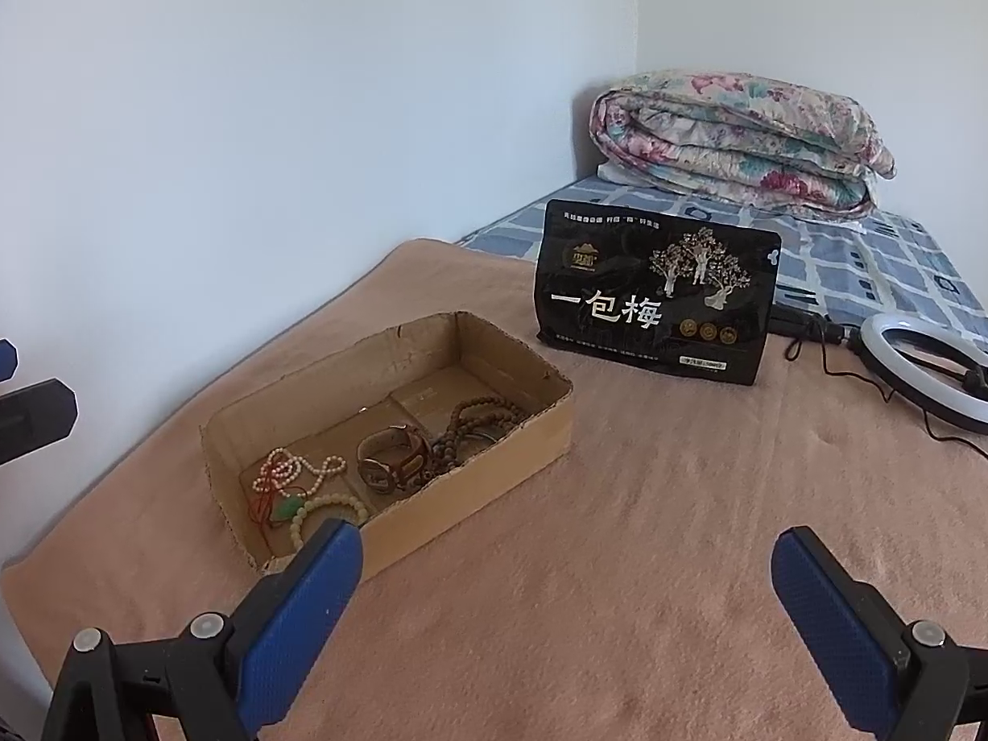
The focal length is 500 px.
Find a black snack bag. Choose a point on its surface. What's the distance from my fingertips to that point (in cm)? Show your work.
Where the fingertips would meet: pixel (566, 515), depth ≈ 12.9 cm
Black snack bag: pixel (649, 290), depth ≈ 47.5 cm
Forward = object depth − fingertip depth = 47.5 − 12.9 = 34.6 cm
Right of the fingertips ≈ 8.4 cm
Down from the fingertips ≈ -12.3 cm
Total distance = √(forward² + right² + down²) = √(34.6² + 8.4² + (-12.3)²) = 37.7 cm
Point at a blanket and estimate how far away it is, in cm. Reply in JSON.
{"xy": [770, 144], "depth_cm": 98.5}
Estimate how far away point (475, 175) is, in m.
0.832
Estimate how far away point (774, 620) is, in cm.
26.9
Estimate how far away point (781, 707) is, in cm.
21.9
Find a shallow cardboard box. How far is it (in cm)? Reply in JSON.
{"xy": [407, 374], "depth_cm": 44.6}
